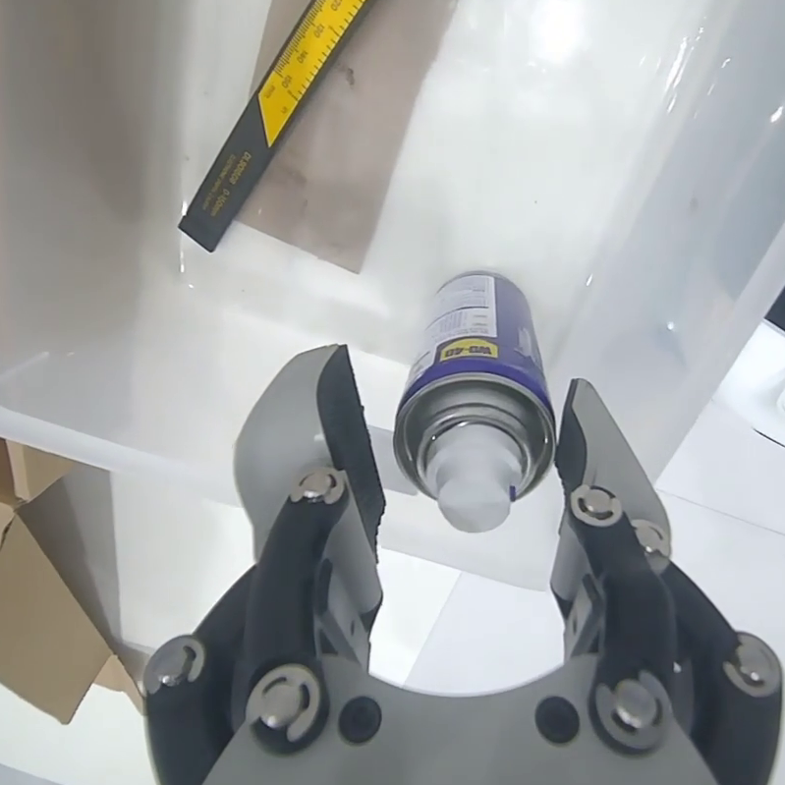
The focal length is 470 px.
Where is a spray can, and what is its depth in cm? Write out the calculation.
Pixel: (474, 429)
Edge pixels: (409, 378), (554, 427)
Apparent span = √((554 − 409)² + (427 − 378)²) = 153 px
Physical span ≈ 3.9 cm
Distance from the camera = focal length × physical span ÷ apparent span = 470 × 3.9 ÷ 153 = 12.0 cm
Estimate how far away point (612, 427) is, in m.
0.115
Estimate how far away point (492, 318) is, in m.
0.143
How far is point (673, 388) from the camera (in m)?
0.122
